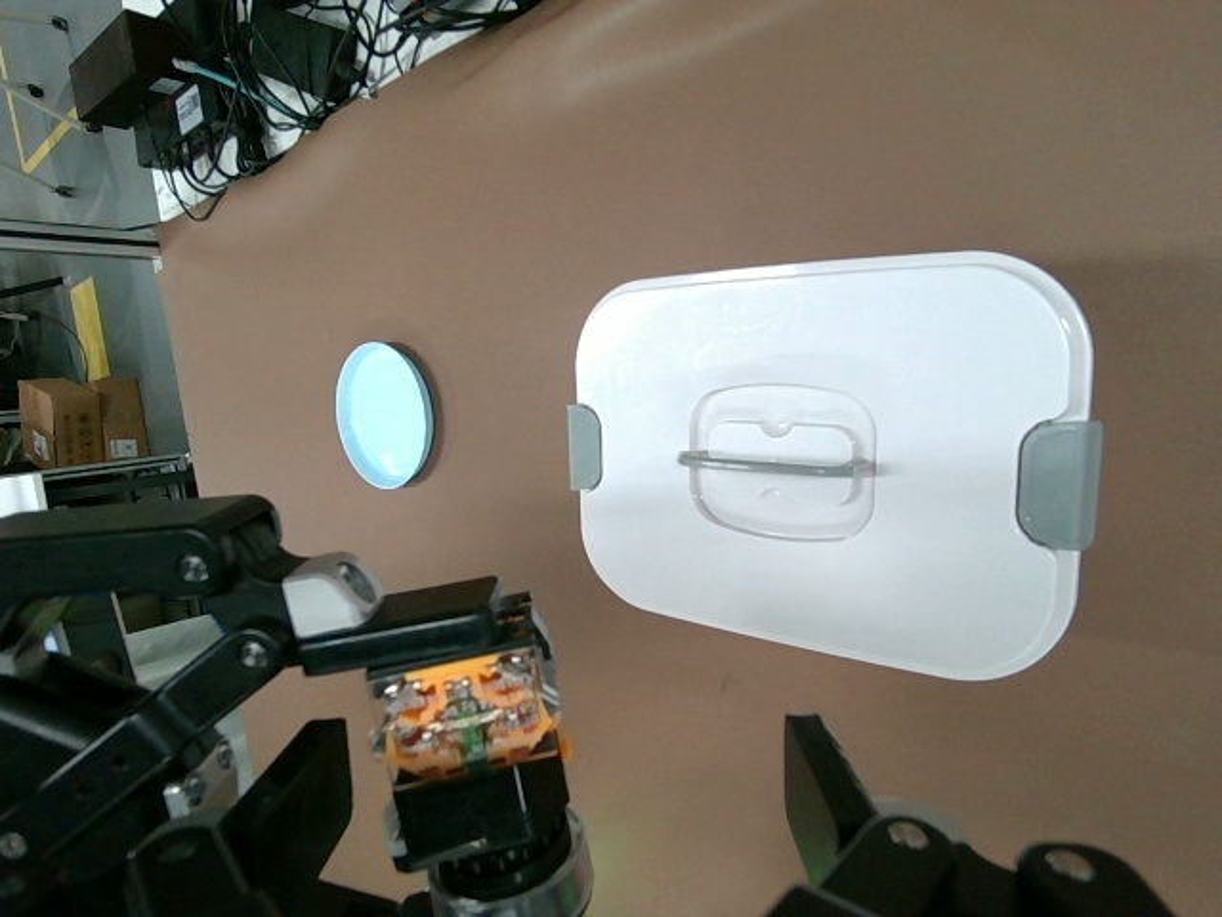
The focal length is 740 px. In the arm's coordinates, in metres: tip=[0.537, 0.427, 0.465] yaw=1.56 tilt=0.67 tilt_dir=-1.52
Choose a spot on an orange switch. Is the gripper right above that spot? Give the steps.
Orange switch: pixel (464, 717)
Spot straight below the gripper: (567, 730)
Error right in the picture ≈ 0.006 m, ignoring height (the point only appears left of the landing spot because of the viewpoint)
Error up in the picture ≈ 0.018 m
Picture right, in the arm's axes = (cos(yaw), sin(yaw)) = (cos(1.56), sin(1.56)) = (0.011, 1.000)
Picture up, in the arm's axes = (-sin(yaw), cos(yaw)) = (-1.000, 0.011)
Move = error right × picture right + error up × picture up = 0.006 × (0.011, 1.000) + 0.018 × (-1.000, 0.011) = (-0.018, 0.006) m
New position = tip + move = (0.537, 0.427) + (-0.018, 0.006) = (0.519, 0.433) m
Length of the move = √((-0.018)² + 0.006²) = 0.019 m
Lined up (within 0.02 m)? 0.019 < 0.02, so yes
